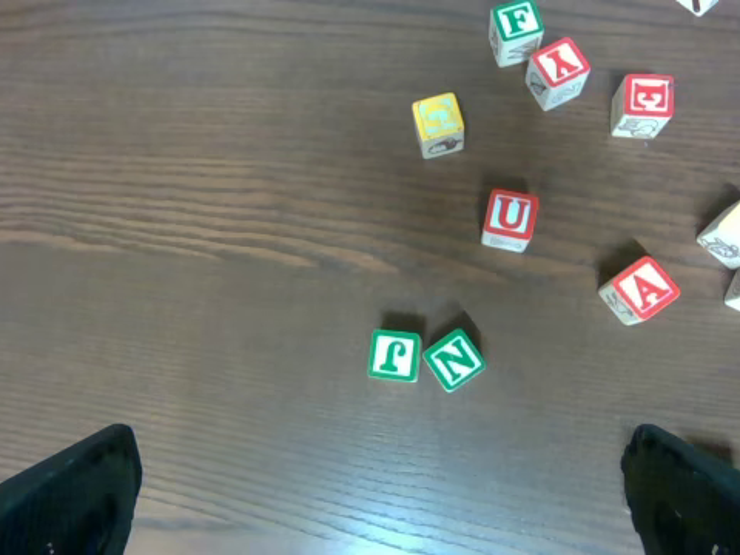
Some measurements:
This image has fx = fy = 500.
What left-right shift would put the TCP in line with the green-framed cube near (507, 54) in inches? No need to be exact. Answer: Right 4 inches.
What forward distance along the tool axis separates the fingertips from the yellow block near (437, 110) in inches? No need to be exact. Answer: 11 inches.
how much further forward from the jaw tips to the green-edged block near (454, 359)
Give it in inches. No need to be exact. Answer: 7 inches.
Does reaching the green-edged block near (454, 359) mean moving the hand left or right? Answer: Right.
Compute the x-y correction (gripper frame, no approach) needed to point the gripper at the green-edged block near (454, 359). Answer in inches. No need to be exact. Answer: Right 2 inches, then down 4 inches.
